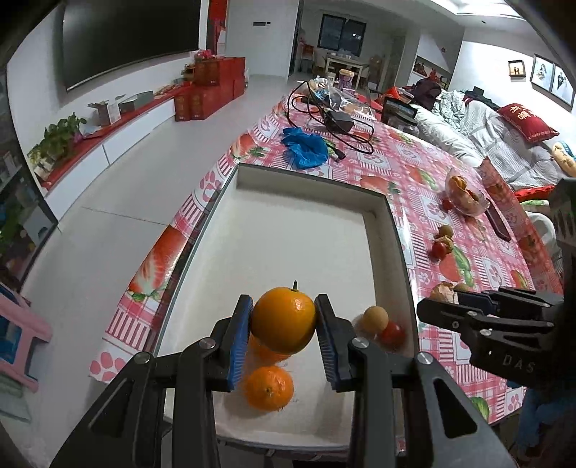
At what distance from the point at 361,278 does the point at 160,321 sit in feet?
0.68

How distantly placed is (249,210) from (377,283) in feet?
0.58

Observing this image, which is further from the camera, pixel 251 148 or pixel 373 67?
pixel 373 67

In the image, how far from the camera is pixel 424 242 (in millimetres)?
281

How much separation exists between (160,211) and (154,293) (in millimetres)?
986

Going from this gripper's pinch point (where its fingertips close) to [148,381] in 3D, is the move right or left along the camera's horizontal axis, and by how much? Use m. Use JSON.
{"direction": "left", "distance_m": 0.045}

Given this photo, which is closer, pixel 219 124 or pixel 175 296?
pixel 175 296

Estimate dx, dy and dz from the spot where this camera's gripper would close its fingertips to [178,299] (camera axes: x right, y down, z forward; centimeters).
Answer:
(-8.5, 0.9, 3.2)

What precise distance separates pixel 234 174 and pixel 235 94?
2.73m

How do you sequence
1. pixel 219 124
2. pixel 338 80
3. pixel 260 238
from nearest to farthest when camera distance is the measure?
pixel 260 238
pixel 338 80
pixel 219 124

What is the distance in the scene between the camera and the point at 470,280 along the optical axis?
0.25m

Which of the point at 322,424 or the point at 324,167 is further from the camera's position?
the point at 324,167

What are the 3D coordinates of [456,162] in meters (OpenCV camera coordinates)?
(0.618, -0.298, 0.564)

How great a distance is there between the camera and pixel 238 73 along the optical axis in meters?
2.10

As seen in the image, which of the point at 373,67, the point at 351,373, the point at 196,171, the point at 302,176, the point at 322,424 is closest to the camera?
the point at 351,373

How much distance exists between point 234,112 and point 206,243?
2233mm

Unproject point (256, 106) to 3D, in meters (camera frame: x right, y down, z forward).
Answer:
(-0.292, -1.584, 2.136)

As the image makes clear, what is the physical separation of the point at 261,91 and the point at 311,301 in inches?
131.32

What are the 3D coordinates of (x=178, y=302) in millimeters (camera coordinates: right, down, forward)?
(-86, 46, 164)

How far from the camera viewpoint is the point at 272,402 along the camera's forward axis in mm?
120

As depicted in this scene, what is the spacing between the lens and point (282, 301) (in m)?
0.10

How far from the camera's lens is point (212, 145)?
1.45m

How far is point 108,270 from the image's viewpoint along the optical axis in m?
0.76

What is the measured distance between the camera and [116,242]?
0.85m

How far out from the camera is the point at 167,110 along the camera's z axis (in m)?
1.54

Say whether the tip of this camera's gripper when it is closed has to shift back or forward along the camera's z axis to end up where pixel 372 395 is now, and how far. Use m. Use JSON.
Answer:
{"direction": "back", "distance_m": 0.080}

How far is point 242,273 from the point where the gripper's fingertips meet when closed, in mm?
94
